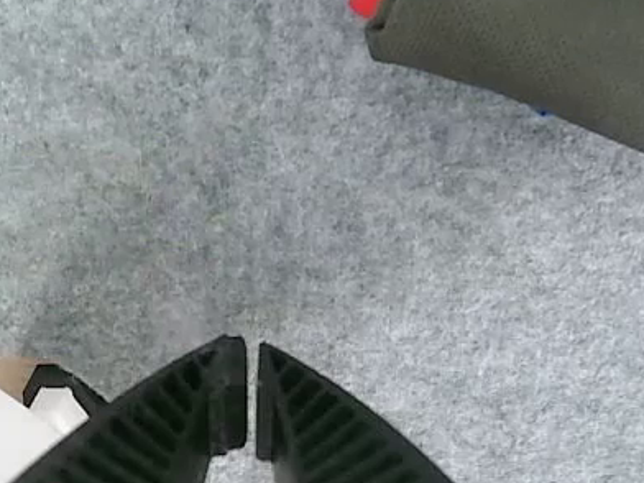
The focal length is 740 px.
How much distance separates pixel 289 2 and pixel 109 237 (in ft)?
0.284

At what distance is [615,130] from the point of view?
16.3 centimetres

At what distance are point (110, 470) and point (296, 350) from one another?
0.482 ft

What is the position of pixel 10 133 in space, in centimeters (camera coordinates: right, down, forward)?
(-8.8, -3.0, 20.6)

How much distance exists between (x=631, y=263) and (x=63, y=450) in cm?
19.3

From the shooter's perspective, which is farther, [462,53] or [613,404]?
[613,404]

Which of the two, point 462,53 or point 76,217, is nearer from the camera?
point 462,53

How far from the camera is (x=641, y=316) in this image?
0.246m

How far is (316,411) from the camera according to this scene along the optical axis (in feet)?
0.374

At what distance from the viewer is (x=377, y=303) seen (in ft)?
0.775

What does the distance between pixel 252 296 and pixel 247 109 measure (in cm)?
5.9

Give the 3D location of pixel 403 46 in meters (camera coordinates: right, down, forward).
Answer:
(0.016, -0.040, 0.152)

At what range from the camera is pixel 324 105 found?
0.689 feet

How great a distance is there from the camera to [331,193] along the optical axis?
0.220 meters

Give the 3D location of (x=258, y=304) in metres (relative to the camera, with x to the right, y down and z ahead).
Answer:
(-0.020, 0.020, 0.233)

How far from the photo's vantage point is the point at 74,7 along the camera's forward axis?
0.193 meters

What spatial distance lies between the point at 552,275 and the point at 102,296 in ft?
0.460

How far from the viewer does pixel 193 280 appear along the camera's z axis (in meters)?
0.228

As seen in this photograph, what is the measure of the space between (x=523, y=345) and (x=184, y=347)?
11.0 cm

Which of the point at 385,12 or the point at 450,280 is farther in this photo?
the point at 450,280

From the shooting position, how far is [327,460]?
4.01 inches
